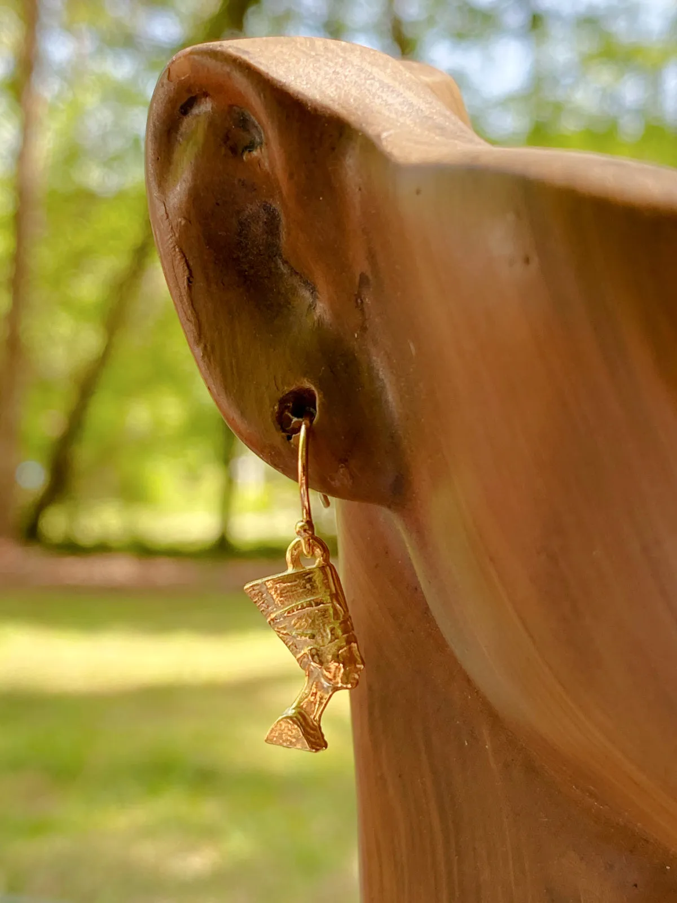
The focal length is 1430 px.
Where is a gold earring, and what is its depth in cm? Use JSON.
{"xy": [310, 623], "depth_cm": 14.8}
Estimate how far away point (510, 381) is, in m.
0.12
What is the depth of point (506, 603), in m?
0.13
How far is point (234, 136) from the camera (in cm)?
13.5
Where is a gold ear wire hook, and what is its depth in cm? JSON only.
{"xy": [305, 493], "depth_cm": 14.1}
